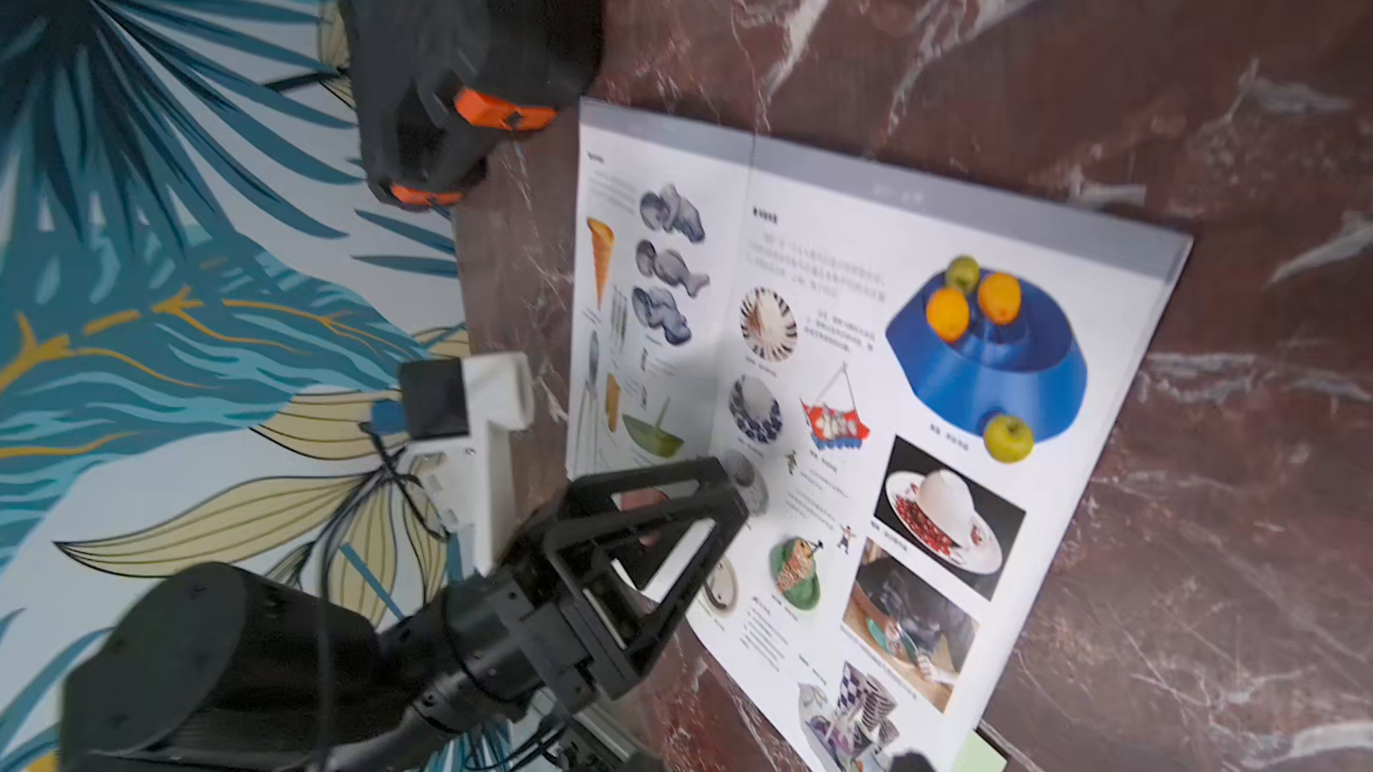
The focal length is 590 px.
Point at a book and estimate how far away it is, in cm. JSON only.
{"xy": [882, 333], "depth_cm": 23.4}
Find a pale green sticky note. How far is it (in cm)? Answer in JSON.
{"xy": [981, 766], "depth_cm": 22.7}
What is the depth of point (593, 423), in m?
0.438
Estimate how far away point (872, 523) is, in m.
0.252
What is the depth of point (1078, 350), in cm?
18.0
